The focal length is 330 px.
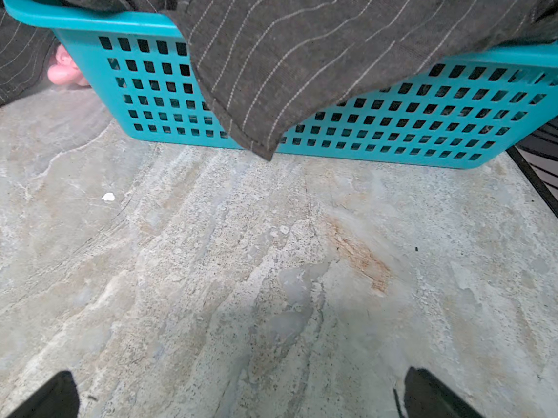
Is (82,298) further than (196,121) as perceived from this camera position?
No

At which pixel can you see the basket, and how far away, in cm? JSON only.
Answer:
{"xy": [417, 114], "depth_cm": 21.5}

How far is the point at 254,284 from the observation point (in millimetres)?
194

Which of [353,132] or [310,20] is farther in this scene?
[353,132]

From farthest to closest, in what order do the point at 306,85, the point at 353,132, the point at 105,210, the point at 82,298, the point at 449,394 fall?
the point at 353,132, the point at 105,210, the point at 82,298, the point at 306,85, the point at 449,394

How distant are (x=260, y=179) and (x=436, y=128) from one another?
11.9 cm

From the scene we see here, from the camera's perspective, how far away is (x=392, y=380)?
6.88 inches

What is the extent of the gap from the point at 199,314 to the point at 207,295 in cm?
1.1

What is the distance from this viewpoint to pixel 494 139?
236mm

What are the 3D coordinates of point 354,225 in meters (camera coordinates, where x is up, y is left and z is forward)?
(-0.010, -0.049, 0.229)

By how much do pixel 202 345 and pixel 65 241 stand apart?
10.7cm

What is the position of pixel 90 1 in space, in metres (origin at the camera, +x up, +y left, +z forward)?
(0.092, 0.089, 0.143)

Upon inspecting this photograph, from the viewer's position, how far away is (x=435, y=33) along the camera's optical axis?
0.147 m

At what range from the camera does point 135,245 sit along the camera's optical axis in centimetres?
19.7

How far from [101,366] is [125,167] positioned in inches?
5.17

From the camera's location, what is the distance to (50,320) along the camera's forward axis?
16.4cm

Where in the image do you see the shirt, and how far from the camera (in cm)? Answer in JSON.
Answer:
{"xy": [290, 28], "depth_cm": 14.9}

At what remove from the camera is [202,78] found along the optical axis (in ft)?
0.529

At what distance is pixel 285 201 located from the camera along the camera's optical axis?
23.4 centimetres
